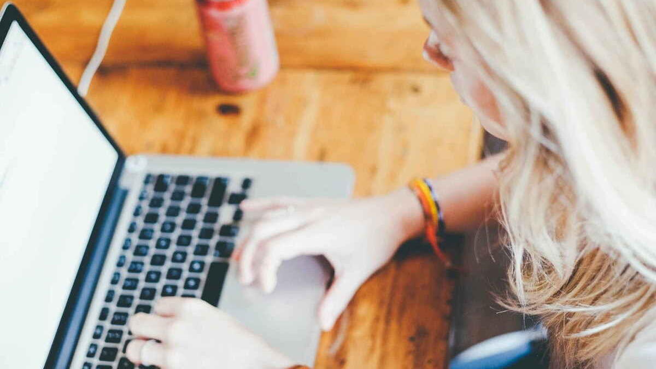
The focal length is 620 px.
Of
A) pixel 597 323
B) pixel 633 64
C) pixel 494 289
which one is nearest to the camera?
pixel 633 64

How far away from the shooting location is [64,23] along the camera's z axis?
1006mm

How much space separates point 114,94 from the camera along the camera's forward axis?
918 mm

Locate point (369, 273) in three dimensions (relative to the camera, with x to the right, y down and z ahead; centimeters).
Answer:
(5, 10, 70)

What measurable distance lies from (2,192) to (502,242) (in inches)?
20.0

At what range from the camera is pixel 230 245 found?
2.37ft

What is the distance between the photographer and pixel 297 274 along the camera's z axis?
699 millimetres

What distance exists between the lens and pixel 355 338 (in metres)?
0.67

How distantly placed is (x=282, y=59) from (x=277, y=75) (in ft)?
0.10

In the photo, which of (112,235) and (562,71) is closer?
(562,71)

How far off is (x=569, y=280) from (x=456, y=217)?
17 centimetres

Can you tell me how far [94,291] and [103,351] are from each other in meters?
0.08

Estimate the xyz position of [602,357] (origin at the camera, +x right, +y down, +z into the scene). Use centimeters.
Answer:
(25, 16, 56)

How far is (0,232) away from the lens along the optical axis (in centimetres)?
60

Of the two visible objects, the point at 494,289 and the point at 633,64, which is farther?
the point at 494,289

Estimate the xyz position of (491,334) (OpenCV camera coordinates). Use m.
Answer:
(0.18, 0.16, 0.66)

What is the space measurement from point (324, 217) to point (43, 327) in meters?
0.32

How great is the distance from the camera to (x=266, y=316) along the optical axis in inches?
26.5

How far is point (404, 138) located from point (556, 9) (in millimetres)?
409

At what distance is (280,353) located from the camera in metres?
0.63

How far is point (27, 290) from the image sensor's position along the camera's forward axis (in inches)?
24.5

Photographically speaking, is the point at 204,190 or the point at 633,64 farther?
the point at 204,190

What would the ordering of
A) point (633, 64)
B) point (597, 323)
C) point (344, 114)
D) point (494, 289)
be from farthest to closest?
point (344, 114) → point (494, 289) → point (597, 323) → point (633, 64)
